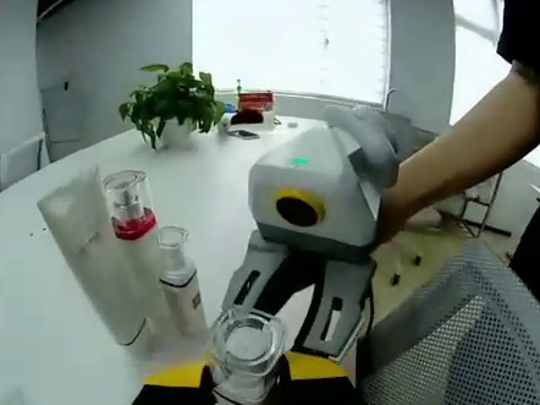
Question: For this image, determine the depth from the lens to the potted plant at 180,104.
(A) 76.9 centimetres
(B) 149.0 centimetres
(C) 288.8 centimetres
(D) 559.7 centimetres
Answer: A

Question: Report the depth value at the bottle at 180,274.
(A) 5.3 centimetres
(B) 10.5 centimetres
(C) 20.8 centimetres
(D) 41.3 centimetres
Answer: C

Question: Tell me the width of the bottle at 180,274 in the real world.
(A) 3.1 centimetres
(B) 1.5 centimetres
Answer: A

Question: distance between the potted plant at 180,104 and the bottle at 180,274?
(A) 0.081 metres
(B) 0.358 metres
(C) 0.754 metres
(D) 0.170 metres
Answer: C

